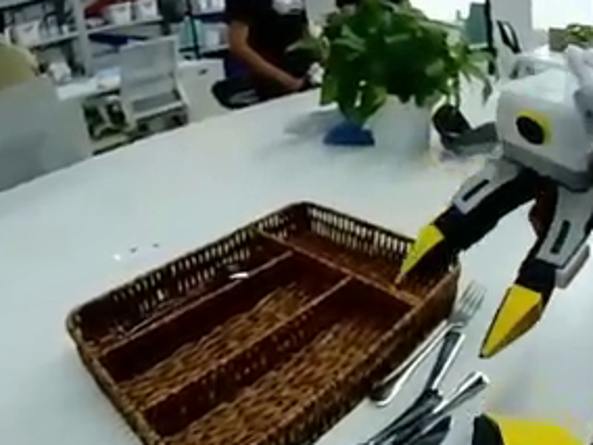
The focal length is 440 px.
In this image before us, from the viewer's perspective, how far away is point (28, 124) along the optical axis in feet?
3.377

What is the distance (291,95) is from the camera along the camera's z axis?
1.587 meters

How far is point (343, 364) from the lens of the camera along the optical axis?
391 millimetres

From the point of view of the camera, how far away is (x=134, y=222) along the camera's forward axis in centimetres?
70.4

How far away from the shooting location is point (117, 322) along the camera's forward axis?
0.445m

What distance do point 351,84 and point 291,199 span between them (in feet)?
0.930

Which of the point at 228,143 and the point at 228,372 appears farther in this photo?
the point at 228,143

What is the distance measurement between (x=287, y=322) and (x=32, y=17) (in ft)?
17.865

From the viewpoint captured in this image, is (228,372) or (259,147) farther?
(259,147)

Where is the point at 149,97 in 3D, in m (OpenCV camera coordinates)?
(-0.959, -0.851, 2.758)

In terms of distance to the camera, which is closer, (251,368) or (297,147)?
(251,368)

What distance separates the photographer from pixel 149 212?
0.734 m

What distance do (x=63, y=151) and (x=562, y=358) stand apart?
122.8 cm

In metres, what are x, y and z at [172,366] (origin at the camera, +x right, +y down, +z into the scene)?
(-0.116, 0.139, 0.395)

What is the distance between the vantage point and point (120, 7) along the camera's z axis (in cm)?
466.2

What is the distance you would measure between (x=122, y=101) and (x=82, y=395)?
8.608ft

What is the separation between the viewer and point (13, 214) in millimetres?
788
